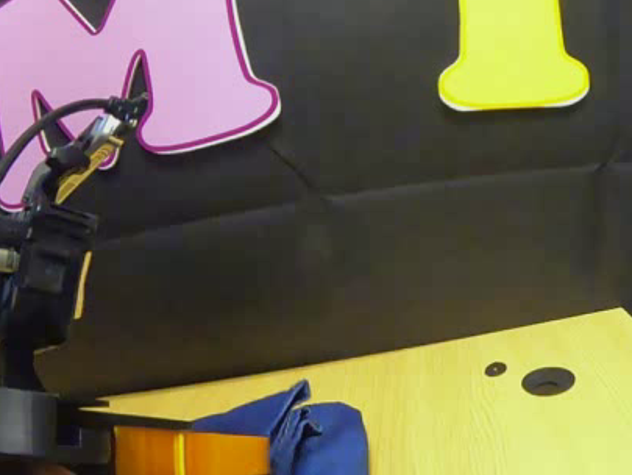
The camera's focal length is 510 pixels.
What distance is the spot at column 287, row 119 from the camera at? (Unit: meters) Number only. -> 0.504
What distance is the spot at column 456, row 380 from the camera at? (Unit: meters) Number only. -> 0.507
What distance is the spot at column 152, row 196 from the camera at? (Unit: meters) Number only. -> 0.548
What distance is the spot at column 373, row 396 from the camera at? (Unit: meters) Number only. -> 0.528
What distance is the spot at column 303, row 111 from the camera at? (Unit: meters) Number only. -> 0.499
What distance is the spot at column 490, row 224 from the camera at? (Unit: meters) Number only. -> 0.524
